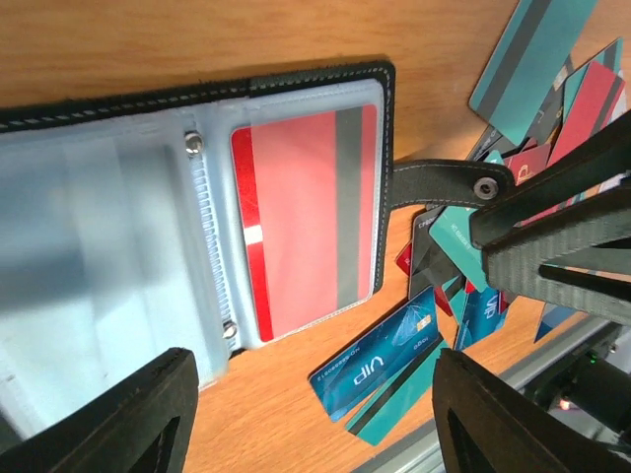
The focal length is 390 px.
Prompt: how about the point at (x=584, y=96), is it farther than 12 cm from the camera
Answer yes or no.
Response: yes

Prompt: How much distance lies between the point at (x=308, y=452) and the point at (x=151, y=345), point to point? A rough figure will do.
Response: about 15 cm

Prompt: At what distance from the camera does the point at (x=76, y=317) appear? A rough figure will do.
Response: about 10 cm

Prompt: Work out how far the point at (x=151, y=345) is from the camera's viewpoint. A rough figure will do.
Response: about 12 cm

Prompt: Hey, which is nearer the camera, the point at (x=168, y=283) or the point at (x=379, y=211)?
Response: the point at (x=168, y=283)

